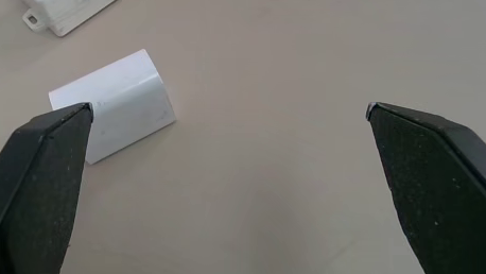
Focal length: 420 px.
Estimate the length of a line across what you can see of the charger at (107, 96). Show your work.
Physical size ~ 3.7 cm
Edge pixels: (95, 71), (131, 142)
Size in the image = sqrt((131 - 95)**2 + (142 - 71)**2) = 80 px
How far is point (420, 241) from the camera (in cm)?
8.0
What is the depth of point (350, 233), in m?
0.154
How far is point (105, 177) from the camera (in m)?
0.192
